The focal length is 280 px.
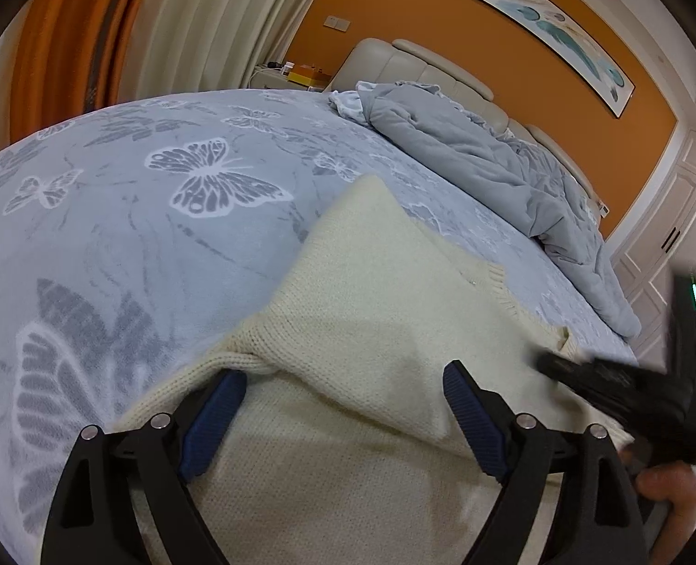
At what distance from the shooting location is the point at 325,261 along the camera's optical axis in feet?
0.433

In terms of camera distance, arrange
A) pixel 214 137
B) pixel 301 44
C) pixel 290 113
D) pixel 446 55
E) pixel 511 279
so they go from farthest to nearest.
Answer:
pixel 301 44
pixel 446 55
pixel 290 113
pixel 511 279
pixel 214 137

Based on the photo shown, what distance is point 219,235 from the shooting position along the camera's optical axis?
15.1cm

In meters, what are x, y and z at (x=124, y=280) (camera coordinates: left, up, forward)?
(0.103, 0.001, 0.101)

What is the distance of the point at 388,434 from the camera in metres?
0.108

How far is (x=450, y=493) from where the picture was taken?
0.319ft

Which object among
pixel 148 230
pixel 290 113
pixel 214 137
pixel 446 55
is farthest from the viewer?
pixel 446 55

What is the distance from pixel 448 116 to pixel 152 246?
98.4 centimetres

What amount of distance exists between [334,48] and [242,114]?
153.1 centimetres

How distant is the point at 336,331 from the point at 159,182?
16.3 centimetres

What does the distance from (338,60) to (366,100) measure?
3.532 ft

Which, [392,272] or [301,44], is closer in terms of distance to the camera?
[392,272]

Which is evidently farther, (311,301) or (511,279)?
(511,279)

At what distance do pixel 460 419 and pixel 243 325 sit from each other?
0.282 ft

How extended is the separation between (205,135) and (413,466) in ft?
1.062

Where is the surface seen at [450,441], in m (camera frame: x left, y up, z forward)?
(-0.046, -0.070, 0.106)

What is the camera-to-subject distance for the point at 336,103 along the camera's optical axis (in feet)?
2.062

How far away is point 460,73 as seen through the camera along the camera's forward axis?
1.144 metres

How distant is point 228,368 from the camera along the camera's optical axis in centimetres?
8.8

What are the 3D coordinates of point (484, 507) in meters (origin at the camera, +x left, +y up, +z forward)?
(-0.070, -0.114, 0.097)

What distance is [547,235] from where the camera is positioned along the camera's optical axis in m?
0.695

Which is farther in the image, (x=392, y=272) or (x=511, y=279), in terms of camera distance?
(x=511, y=279)

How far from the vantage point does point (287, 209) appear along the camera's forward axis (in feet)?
0.668
